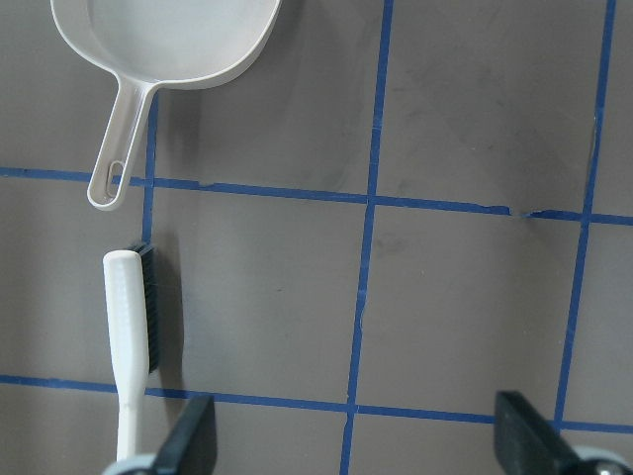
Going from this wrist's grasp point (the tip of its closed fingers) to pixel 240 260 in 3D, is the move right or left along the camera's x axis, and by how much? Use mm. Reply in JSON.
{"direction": "left", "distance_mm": 102}

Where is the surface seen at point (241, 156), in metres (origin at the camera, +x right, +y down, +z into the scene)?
(-0.088, -0.085, 0.499)

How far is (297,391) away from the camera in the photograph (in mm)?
521

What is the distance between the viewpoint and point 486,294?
0.509 m

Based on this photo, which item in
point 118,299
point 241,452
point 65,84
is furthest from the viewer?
point 241,452

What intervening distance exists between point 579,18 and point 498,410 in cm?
49.3

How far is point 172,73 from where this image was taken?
49.2 cm

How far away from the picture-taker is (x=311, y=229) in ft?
1.657

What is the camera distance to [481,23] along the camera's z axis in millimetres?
483

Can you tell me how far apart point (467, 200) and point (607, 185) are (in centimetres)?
15.4

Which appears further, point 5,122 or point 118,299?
point 5,122

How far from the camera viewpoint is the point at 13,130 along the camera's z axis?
19.60 inches

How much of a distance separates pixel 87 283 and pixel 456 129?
0.443m

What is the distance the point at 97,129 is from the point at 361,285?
336 mm

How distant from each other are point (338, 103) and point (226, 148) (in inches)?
5.15

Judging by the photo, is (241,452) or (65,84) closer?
(65,84)

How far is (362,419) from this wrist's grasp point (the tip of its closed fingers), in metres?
0.396

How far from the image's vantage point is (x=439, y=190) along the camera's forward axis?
1.639 ft

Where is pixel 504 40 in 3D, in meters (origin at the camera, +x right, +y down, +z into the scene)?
(0.194, -0.206, 0.485)

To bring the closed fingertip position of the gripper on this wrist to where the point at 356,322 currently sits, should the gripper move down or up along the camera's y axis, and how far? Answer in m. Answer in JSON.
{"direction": "down", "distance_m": 0.039}

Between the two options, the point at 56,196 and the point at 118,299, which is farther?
the point at 56,196

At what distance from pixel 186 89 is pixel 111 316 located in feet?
0.795

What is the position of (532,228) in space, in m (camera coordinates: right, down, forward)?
(0.231, -0.007, 0.502)

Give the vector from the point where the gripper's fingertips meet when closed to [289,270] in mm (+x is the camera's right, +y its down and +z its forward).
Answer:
(-48, -19, 350)

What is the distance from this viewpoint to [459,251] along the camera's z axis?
0.505m

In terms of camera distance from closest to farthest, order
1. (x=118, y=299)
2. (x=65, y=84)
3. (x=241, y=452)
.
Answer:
(x=118, y=299), (x=65, y=84), (x=241, y=452)

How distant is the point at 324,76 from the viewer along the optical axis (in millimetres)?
490
